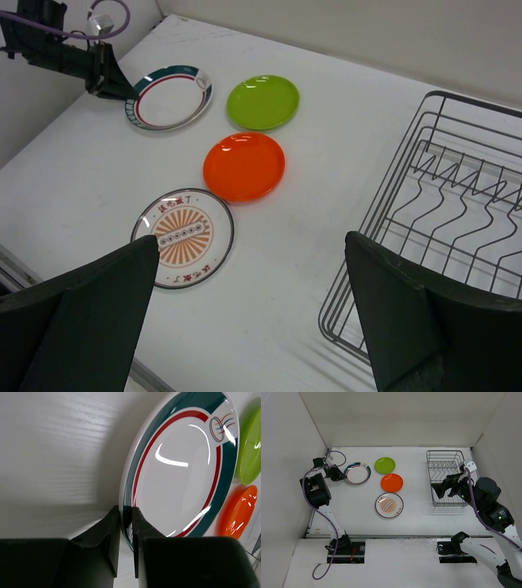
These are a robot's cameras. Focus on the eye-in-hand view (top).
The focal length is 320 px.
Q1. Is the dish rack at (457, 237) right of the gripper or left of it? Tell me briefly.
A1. Easy: right.

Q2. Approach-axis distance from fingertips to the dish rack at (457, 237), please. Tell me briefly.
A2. 18.2 cm in the pointing direction.

